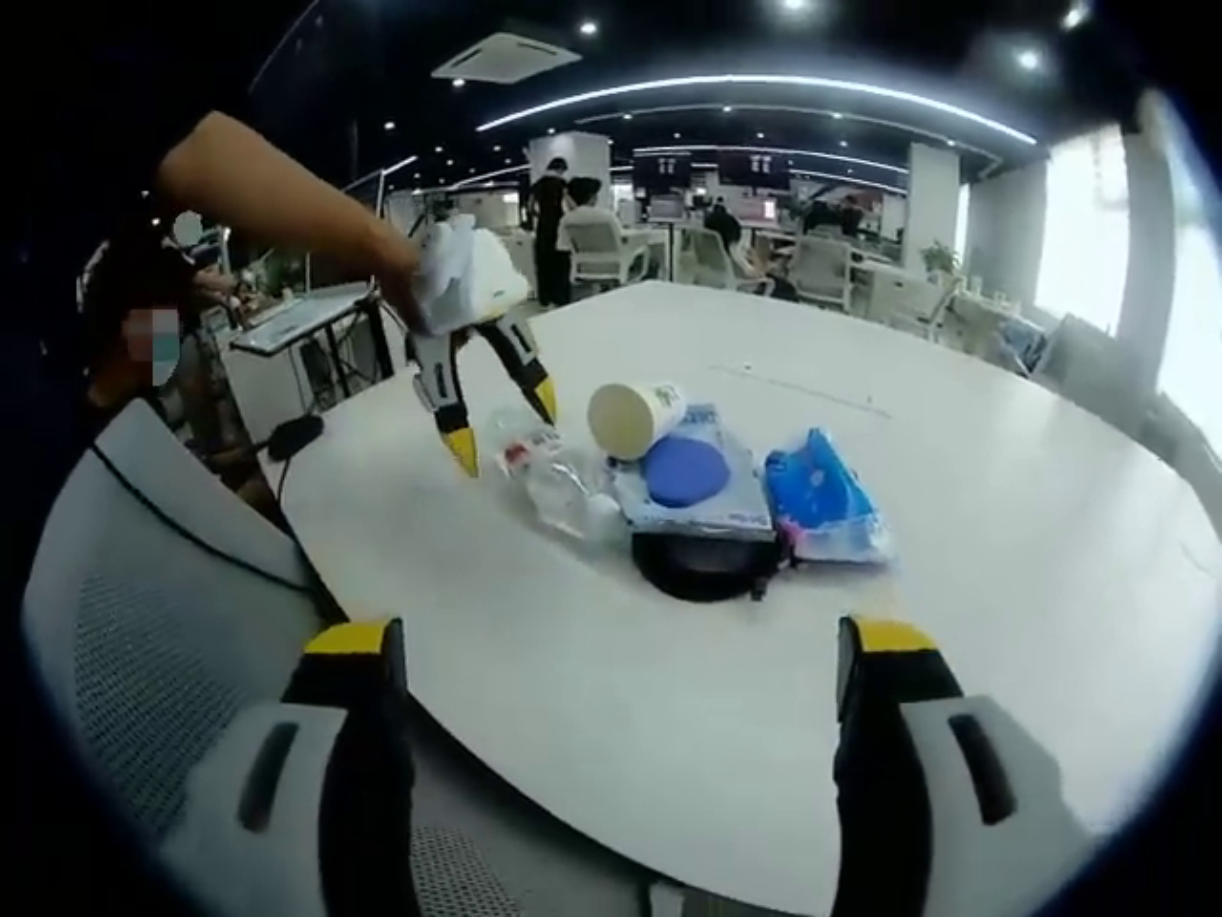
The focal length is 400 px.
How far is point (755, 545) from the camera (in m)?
0.27
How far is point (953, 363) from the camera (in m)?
0.68
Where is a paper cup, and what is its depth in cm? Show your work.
Position in the image: (631, 419)
Endpoints: (637, 384), (637, 457)
Apparent size = 457 - 384 = 73 px
Real size: about 6.5 cm
Distance = focal length * real size / apparent size = 400 * 6.5 / 73 = 35.6 cm
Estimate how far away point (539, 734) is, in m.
0.18
